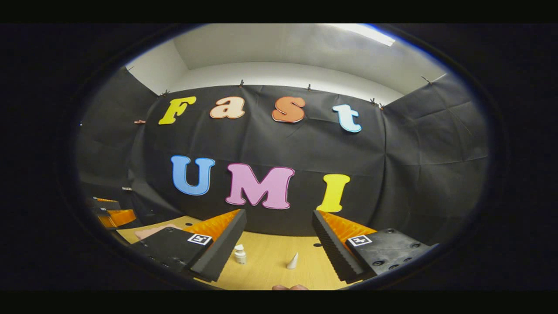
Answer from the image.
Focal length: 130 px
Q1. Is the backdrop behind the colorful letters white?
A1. No, the backdrop is black.

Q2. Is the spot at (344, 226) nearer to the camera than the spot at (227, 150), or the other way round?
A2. the spot at (344, 226)

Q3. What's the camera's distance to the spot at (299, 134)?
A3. ~0.734 m

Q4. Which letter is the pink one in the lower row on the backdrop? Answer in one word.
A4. M

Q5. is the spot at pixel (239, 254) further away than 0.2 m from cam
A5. yep

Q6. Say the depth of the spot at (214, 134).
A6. ~0.721 m

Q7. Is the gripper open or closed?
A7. It is open.

